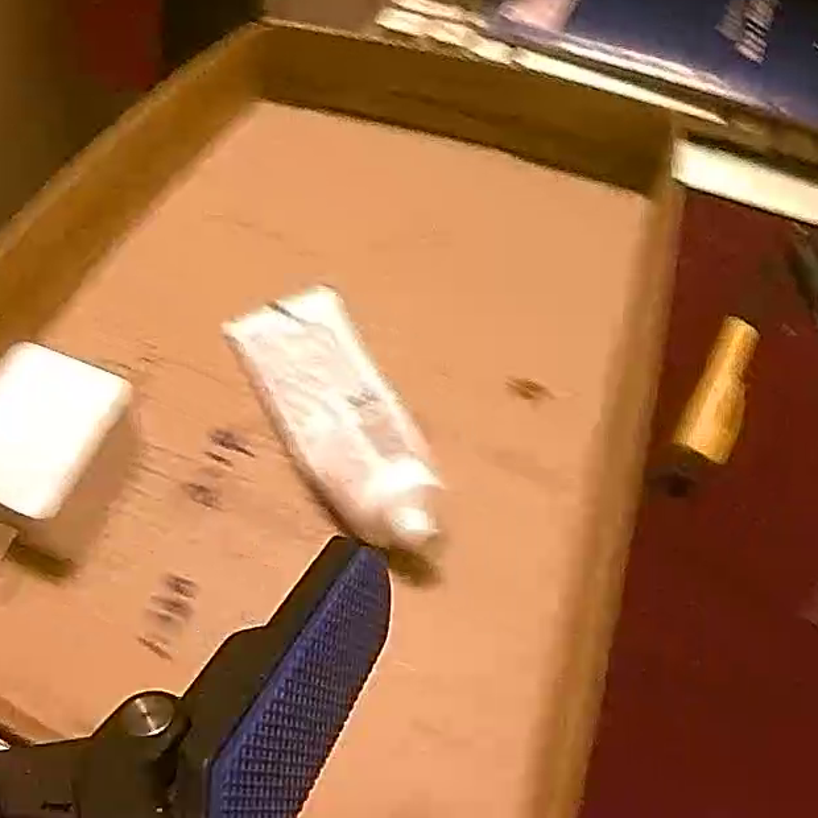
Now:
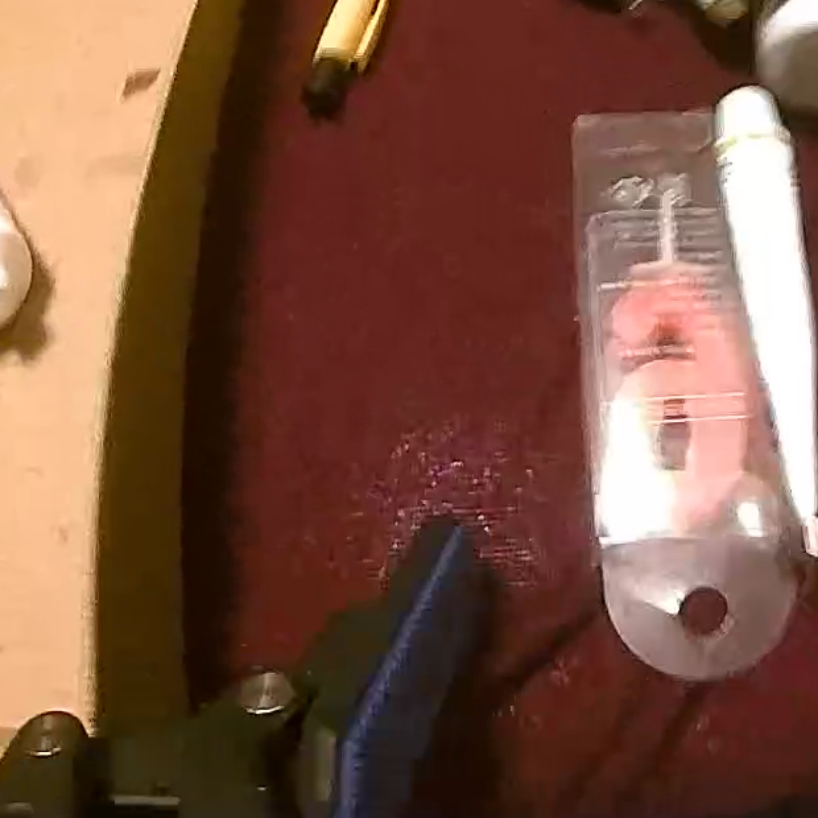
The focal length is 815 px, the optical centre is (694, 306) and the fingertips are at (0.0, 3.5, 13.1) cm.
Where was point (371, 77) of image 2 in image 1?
[715, 478]
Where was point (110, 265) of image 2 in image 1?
[530, 564]
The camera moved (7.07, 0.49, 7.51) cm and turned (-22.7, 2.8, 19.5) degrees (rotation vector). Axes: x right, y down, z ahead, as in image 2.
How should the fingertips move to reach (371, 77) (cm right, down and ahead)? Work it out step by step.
In image 1: (715, 478)
Lens distortion: too large to triangulate
Estimated depth ~ 17.4 cm
Right of the camera ~ -7.5 cm
Down from the camera ~ -5.3 cm
Offset = (right, down, depth) - fingertips = (-7.5, -5.3, 17.4) - (0.0, 3.5, 13.1) = (-7.5, -8.8, 4.3) cm
Between the fingers? no
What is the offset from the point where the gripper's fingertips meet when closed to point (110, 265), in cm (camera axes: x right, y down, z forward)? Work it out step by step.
In image 1: (530, 564)
Lens distortion: too large to triangulate
Estimated depth ~ 13.9 cm
Right of the camera ~ -12.3 cm
Down from the camera ~ -0.8 cm
Offset = (right, down, depth) - fingertips = (-12.3, -0.8, 13.9) - (0.0, 3.5, 13.1) = (-12.3, -4.3, 0.8) cm
Between the fingers? no
